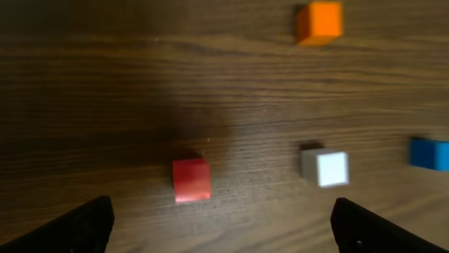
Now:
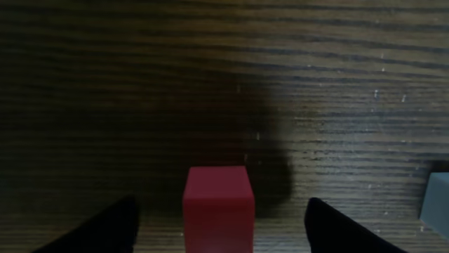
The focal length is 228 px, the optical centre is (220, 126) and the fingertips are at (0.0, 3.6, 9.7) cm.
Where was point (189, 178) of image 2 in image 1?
[174, 162]
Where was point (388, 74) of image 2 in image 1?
[268, 102]
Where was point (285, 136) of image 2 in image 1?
[223, 138]
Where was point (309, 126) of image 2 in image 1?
[235, 132]
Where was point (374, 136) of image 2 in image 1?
[269, 134]
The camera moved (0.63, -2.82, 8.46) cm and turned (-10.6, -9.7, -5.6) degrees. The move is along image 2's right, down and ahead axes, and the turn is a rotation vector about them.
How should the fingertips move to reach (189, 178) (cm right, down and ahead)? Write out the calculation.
Match in image 1: (174, 162)
Lens distortion: small
Corrected for the turn = (174, 162) rotated by (10.6, 9.7, 5.6) degrees = (212, 117)
Disparity in y = 117 − 178 = -61 px
Pixels from centre = 117 − 126 = -9 px
Depth = (focal length × move down − pixels from centre × move ahead) ÷ disparity = (228 × (-2.82) − (-9) × 8.46) ÷ (-61) = (-642.96 − (-76.14)) ÷ (-61) = -566.82 ÷ (-61) = 9.3 cm
Right of the camera = (x − centre x) × depth ÷ focal length = (189 − 220) × 9.3 ÷ 228 = -1.3 cm
Down from the camera = (y − centre y) × depth ÷ focal length = (178 − 126) × 9.3 ÷ 228 = 2.1 cm
From the fingertips = (right, down, depth) − fingertips = (-1.3, 2.1, 9.3) − (0.0, 3.6, 9.7) = (-1.3, -1.5, -0.4) cm
Would the fingertips close on that exact spot? maybe
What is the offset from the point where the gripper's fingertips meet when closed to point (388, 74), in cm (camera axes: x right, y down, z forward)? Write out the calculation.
Match in image 1: (268, 102)
Lens distortion: small
Corrected for the turn = (268, 102) rotated by (10.6, 9.7, 5.6) degrees = (317, 63)
Disparity in x = 317 − 388 = -71 px
Pixels from centre = 317 − 220 = 97 px
Depth = (focal length × move right − pixels from centre × move ahead) ÷ disparity = (228 × 0.63 − 97 × 8.46) ÷ (-71) = (143.64 − 820.62) ÷ (-71) = -676.98 ÷ (-71) = 9.5 cm
Right of the camera = (x − centre x) × depth ÷ focal length = (388 − 220) × 9.5 ÷ 228 = 7.0 cm
Down from the camera = (y − centre y) × depth ÷ focal length = (74 − 126) × 9.5 ÷ 228 = -2.2 cm
From the fingertips = (right, down, depth) − fingertips = (7.0, -2.2, 9.5) − (0.0, 3.6, 9.7) = (7.0, -5.8, -0.2) cm
Would the fingertips close on that exact spot? no
